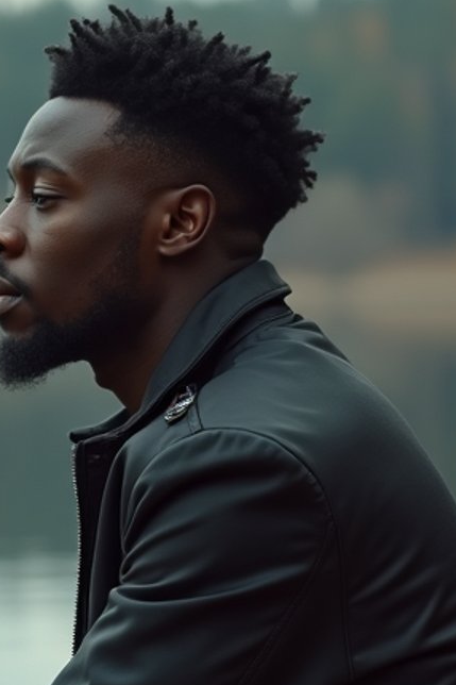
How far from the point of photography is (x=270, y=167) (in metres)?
2.64

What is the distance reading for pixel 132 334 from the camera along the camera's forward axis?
259 centimetres

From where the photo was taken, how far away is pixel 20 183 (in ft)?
8.66

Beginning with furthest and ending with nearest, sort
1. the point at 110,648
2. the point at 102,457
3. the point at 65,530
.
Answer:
the point at 65,530 > the point at 102,457 > the point at 110,648

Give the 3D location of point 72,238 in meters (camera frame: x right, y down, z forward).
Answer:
(-0.20, -0.13, 2.57)

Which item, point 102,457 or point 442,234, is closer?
point 102,457

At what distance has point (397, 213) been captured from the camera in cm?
7783

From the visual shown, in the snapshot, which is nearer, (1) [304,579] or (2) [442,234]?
(1) [304,579]

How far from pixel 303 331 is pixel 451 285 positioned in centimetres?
6362

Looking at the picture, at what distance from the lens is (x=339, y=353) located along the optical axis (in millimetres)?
2408

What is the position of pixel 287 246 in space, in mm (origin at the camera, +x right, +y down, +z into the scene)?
(2019, -3272, 69547)

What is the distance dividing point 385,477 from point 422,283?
66.1 meters

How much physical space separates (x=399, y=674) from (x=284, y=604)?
0.58ft

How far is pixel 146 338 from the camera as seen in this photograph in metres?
2.59

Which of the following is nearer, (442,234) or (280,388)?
(280,388)

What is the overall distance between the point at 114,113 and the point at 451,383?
26883mm

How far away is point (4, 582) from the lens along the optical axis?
11.3 meters

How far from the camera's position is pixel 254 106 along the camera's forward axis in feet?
8.73

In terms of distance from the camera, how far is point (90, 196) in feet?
8.43

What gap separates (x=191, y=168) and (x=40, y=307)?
26cm

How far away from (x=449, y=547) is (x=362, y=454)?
0.16m

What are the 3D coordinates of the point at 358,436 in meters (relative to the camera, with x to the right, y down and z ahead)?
(0.14, 0.10, 2.21)

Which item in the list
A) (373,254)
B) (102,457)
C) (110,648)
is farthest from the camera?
(373,254)
